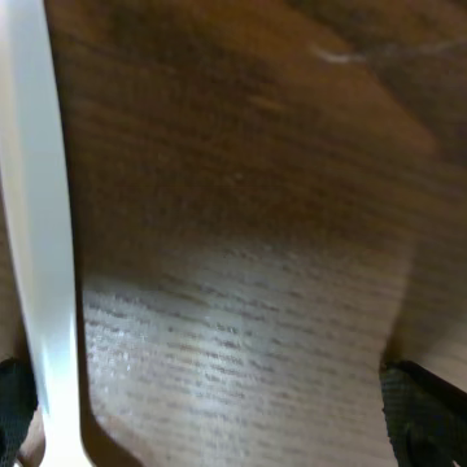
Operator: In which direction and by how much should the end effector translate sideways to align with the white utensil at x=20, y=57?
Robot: left by 28 millimeters
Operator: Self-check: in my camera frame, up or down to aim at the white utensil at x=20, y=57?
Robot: up
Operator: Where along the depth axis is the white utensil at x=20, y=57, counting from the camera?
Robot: about 65 millimeters
